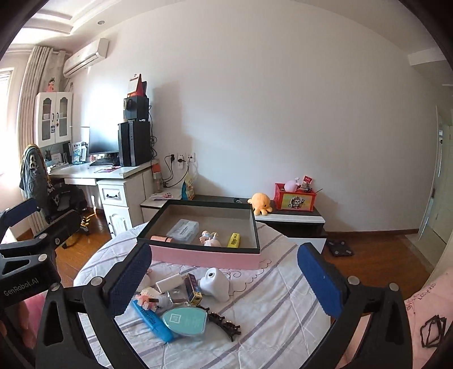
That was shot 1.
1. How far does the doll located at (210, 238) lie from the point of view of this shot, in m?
about 0.38 m
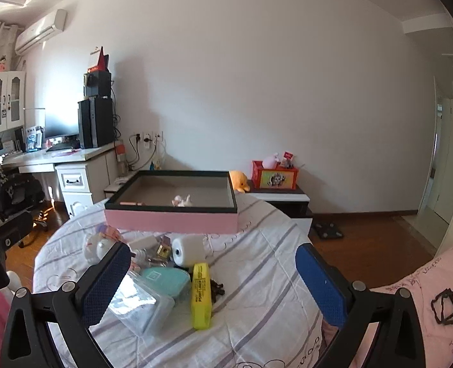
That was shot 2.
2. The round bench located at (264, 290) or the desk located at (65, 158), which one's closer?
the round bench
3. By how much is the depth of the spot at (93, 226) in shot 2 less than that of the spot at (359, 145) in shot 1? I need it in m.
0.91 m
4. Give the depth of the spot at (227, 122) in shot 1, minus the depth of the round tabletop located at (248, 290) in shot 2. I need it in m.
1.13 m
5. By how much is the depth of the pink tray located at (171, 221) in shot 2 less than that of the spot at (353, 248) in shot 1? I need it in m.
1.01 m
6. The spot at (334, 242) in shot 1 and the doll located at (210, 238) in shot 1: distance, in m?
about 1.67 m
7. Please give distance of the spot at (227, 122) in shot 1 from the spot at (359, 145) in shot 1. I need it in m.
about 1.30 m
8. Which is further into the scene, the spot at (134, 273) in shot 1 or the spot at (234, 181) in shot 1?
the spot at (234, 181) in shot 1
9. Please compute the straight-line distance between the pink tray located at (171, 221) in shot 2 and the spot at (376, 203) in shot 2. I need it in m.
about 2.37 m
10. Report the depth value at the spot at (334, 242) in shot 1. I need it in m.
about 1.50 m
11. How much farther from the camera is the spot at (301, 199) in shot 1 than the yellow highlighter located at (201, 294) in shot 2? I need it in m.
1.09 m
